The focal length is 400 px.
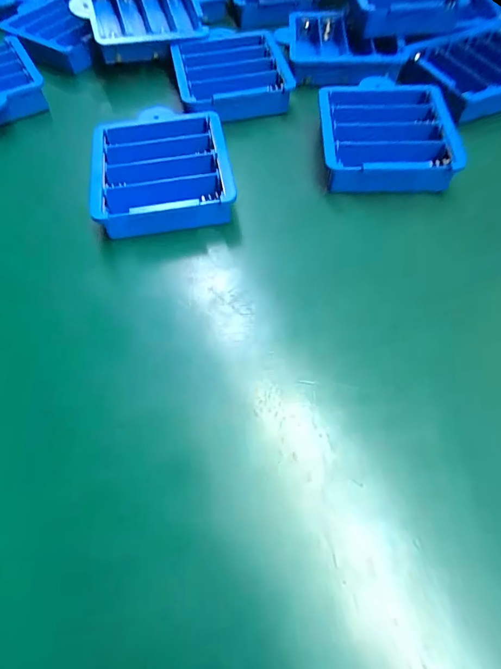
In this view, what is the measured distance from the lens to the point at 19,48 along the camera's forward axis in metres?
0.24

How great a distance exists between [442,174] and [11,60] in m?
0.26

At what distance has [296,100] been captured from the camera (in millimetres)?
231

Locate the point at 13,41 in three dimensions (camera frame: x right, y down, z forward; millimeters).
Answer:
(-147, -181, 245)

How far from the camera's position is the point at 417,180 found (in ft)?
0.60

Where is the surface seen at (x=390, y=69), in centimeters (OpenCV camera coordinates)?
(7.9, -14.9, 22.3)

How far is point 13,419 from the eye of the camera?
3.195 feet

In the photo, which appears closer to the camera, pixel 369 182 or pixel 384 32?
pixel 369 182

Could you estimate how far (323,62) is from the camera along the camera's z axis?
0.723 feet

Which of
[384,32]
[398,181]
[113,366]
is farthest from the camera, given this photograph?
[113,366]

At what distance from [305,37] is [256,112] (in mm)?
86

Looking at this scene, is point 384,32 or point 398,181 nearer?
point 398,181

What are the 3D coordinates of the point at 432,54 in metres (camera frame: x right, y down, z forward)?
(0.105, -0.162, 0.229)

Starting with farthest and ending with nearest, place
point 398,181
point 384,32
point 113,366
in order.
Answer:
1. point 113,366
2. point 384,32
3. point 398,181

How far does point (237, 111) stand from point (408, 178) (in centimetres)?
10.0

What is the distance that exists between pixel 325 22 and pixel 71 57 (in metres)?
0.16

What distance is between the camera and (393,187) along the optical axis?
186mm

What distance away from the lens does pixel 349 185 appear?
0.19 m

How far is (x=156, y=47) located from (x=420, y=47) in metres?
0.15

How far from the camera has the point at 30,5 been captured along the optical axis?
273 mm

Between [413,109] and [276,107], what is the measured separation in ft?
0.24

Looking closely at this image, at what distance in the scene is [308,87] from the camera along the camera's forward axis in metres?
0.23
